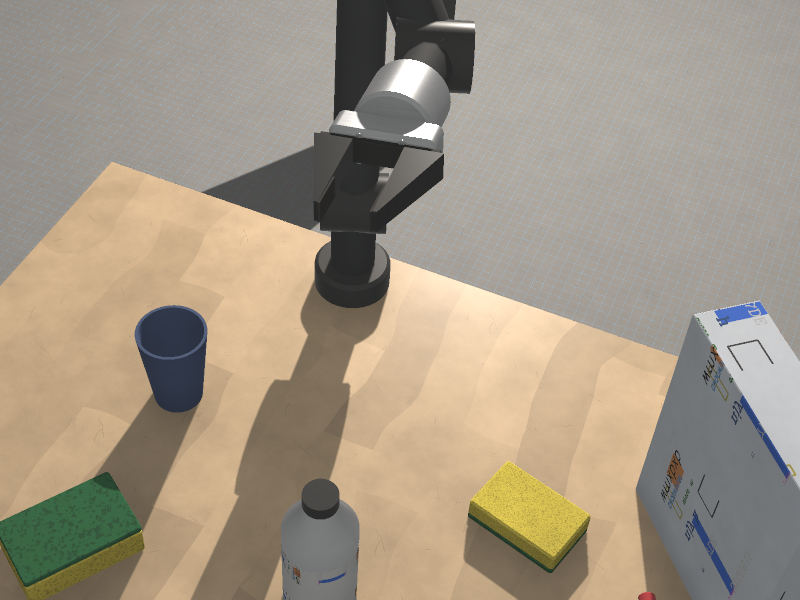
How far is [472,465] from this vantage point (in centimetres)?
123.4

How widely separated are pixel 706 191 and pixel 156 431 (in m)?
1.670

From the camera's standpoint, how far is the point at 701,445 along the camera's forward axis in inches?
42.08

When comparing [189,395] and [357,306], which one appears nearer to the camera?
[189,395]

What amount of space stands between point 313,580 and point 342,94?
457mm

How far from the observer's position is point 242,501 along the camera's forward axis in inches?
46.98

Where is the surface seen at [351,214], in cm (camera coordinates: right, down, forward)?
(-4.8, -8.5, 127.2)

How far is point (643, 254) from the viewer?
8.190 ft

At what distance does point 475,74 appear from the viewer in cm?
285.2

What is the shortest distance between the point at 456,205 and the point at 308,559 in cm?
159.7

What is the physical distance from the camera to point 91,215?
56.57 inches

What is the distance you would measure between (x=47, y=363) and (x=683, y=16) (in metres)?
2.157

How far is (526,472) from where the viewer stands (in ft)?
3.943

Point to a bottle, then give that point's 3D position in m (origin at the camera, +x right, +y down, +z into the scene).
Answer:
(320, 546), at (-0.063, 0.196, 1.023)

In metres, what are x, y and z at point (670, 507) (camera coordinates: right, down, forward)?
(0.243, 0.186, 1.153)

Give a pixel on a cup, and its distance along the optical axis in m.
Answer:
(173, 339), 1.253 m

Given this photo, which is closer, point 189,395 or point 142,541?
point 142,541

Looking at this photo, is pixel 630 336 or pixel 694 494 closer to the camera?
pixel 694 494

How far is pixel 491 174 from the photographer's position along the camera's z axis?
8.631 ft
